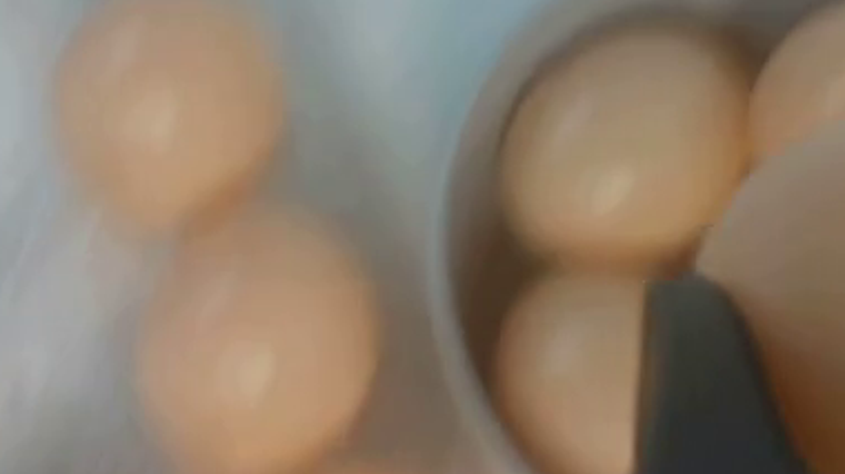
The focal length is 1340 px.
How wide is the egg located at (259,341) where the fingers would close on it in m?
0.046 m
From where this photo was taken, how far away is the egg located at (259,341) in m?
0.229 m
